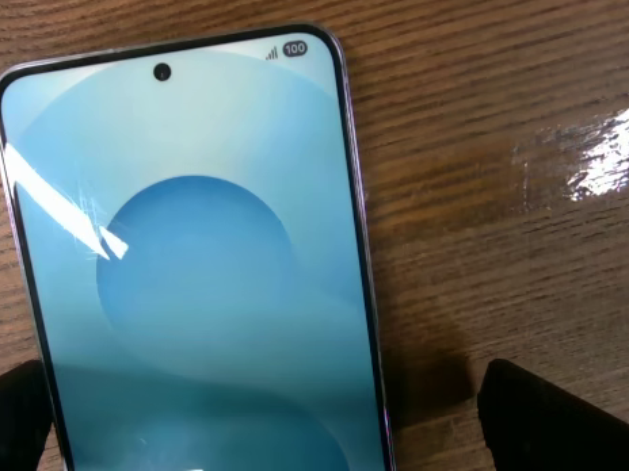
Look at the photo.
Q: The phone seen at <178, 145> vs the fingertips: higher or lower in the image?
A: higher
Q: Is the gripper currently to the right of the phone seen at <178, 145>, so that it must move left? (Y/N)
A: Y
